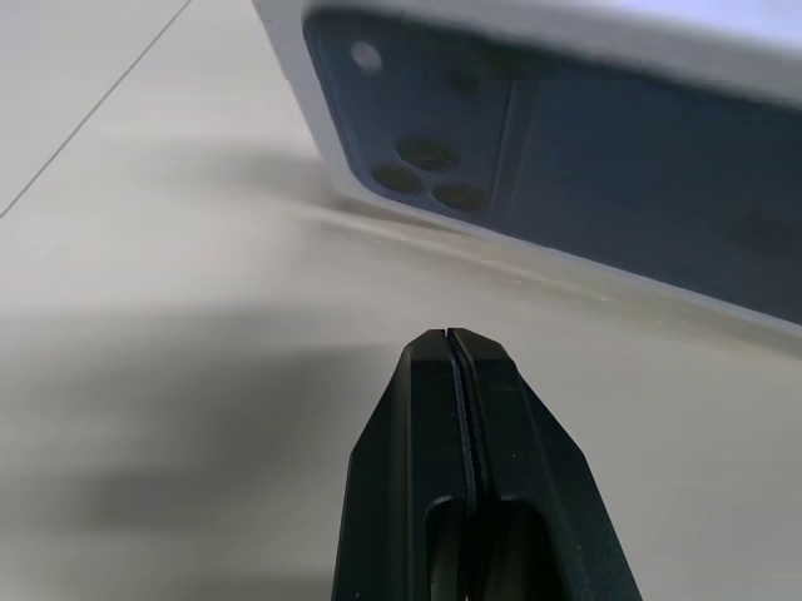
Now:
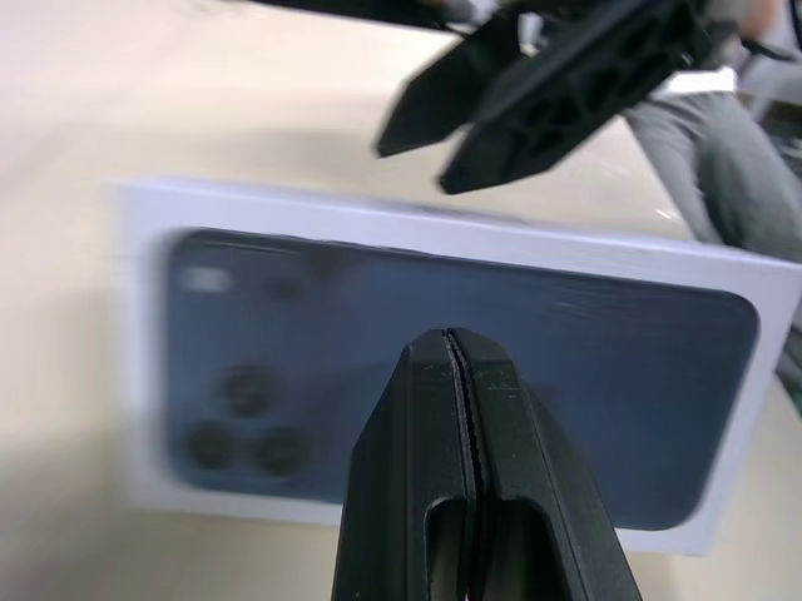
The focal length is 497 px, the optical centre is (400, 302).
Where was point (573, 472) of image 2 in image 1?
on the gripper
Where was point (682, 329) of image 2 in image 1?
out of view
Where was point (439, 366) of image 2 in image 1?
on the gripper
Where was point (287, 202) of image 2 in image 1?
out of view
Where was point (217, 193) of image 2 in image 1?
out of view
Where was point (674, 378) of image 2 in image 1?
out of view
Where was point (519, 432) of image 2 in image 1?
on the gripper
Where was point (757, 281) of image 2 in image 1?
out of view
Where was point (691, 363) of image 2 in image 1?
out of view
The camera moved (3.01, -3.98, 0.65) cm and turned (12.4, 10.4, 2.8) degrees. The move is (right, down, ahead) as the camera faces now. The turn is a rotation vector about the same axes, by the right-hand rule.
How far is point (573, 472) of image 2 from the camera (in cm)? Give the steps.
Match in image 1: it moves with the camera, so can't triangulate
Depth by eye ≈ 6.2 cm
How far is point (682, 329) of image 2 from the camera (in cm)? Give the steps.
Match in image 1: out of view, so can't triangulate
Depth by eye ≈ 11.6 cm
